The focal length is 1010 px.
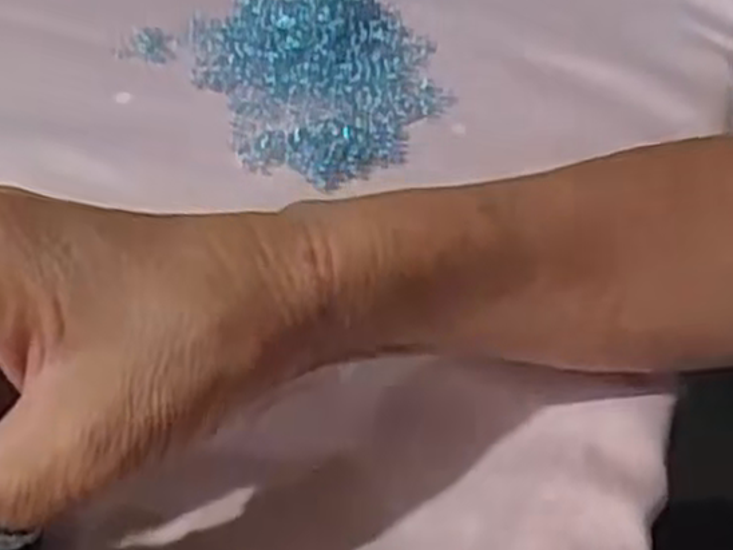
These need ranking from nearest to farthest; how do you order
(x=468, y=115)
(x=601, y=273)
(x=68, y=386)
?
1. (x=68, y=386)
2. (x=601, y=273)
3. (x=468, y=115)

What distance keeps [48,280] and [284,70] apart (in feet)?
0.717

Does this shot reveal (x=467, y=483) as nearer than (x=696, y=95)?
Yes

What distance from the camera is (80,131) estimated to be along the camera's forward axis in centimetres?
40.8

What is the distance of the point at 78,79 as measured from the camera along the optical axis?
0.434 meters

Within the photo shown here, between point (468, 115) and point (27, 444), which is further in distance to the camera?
point (468, 115)

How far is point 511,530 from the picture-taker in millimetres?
291

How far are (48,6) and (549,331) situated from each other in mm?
307

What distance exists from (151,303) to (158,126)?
199 millimetres

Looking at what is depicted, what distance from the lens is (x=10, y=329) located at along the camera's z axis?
0.223 metres

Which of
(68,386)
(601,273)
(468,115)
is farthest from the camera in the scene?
(468,115)

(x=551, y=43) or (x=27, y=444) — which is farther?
(x=551, y=43)

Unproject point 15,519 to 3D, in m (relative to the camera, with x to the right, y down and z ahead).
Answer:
(-0.075, 0.052, 0.223)

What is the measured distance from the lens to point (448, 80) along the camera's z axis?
42.7 cm

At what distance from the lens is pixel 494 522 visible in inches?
11.54

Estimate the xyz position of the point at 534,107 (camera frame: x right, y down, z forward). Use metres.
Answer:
(0.071, -0.071, 0.421)

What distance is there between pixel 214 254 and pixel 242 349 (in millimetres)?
24

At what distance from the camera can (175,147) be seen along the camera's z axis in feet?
1.313

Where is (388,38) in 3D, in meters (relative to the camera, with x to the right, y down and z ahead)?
(0.010, -0.105, 0.442)

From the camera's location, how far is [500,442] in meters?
0.309

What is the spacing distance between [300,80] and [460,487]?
194 millimetres

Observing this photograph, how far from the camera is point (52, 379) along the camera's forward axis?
22.3cm

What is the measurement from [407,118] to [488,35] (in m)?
0.070
